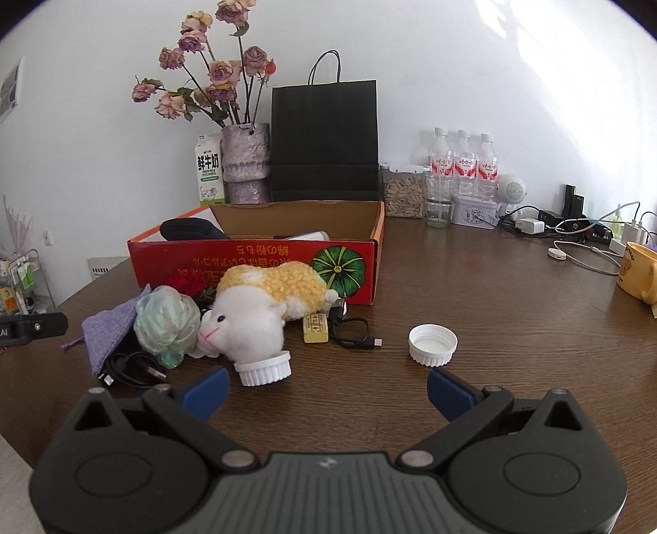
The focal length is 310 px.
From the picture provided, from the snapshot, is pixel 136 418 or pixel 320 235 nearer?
pixel 136 418

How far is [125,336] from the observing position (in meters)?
0.24

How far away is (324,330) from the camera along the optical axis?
26.4cm

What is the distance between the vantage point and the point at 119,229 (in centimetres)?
96.0

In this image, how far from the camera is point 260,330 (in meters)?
0.20

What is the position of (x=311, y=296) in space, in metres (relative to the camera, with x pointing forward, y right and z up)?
(0.275, -0.016, 0.000)

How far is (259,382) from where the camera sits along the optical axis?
7.76 inches

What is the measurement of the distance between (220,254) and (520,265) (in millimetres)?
443

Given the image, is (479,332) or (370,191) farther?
(370,191)

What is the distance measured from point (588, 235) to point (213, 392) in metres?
0.92

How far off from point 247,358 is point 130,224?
105.7 centimetres

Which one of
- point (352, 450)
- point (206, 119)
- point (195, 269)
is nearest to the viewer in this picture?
point (352, 450)

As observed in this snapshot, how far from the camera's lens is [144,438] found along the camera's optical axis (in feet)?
0.18

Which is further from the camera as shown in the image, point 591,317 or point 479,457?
point 591,317

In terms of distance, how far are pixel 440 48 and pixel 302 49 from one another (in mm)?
364

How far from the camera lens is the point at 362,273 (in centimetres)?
30.6

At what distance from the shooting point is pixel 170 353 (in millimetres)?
231

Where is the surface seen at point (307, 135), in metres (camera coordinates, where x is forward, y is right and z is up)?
(0.637, -0.049, 0.373)

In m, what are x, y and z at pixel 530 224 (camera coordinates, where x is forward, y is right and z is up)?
(0.585, 0.468, 0.167)

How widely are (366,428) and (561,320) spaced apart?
0.895ft

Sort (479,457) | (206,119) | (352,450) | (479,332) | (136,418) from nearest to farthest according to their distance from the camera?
1. (479,457)
2. (136,418)
3. (352,450)
4. (479,332)
5. (206,119)

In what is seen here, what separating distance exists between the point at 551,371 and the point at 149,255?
0.46 metres

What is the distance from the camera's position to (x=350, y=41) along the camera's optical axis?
0.59m
